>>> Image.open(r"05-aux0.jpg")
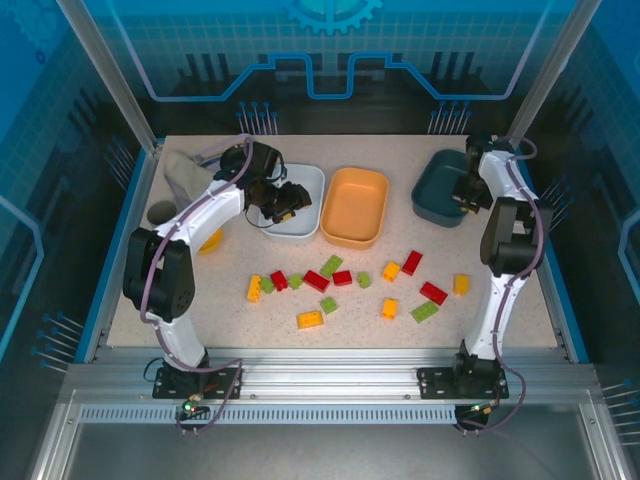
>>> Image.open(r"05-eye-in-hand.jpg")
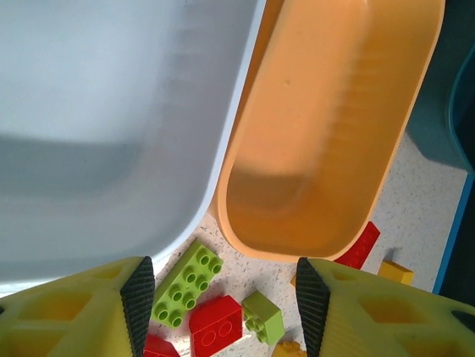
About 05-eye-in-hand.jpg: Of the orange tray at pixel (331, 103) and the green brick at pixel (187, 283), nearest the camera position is the green brick.
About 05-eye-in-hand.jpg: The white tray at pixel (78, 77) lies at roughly 178 mm from the camera.
